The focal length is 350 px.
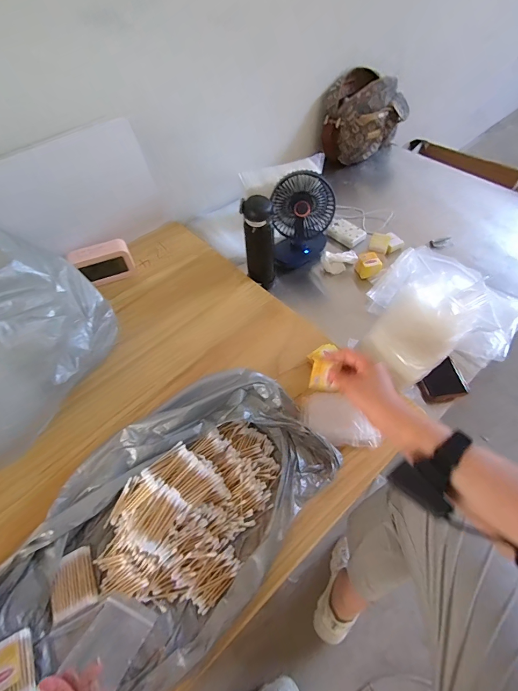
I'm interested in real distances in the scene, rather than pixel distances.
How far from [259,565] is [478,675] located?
0.28m

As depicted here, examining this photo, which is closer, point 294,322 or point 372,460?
point 372,460

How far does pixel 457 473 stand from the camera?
15.50 inches

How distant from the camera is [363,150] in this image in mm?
1145

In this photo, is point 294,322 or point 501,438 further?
point 501,438

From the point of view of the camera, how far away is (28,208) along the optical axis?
2.530ft

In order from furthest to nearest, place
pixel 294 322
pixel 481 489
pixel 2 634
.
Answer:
pixel 294 322, pixel 2 634, pixel 481 489

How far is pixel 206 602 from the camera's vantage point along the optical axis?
466mm

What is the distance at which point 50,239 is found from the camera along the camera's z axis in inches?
32.66

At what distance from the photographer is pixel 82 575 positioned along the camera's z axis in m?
0.49

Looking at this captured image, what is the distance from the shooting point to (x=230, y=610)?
1.495ft

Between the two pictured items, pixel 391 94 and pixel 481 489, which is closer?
pixel 481 489

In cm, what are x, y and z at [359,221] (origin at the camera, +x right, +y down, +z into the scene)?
(27.9, -34.4, 97.4)

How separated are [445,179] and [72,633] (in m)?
1.45

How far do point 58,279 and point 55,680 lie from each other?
534mm

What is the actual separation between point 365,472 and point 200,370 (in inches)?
14.48

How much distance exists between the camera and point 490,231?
3.720 ft

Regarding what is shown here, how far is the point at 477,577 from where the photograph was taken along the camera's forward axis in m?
0.46

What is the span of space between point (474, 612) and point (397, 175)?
127.7cm

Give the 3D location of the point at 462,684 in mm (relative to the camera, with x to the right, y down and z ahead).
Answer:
(239, 397, 412)

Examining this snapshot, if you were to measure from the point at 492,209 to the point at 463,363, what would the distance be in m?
0.66

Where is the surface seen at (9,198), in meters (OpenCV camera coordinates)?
(-0.523, -0.309, 0.739)

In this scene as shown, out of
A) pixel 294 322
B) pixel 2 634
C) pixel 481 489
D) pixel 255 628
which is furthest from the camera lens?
pixel 255 628
